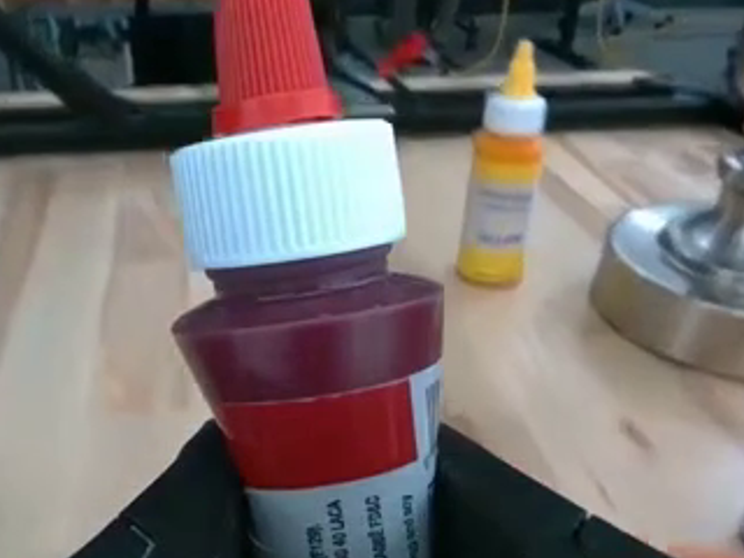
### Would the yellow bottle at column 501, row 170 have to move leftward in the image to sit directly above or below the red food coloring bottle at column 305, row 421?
yes

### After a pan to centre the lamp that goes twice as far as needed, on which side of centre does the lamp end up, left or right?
left

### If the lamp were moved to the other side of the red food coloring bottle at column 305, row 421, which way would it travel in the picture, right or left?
left

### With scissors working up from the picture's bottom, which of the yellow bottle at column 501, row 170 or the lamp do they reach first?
the lamp

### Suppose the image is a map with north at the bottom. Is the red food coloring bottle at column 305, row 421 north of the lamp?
yes

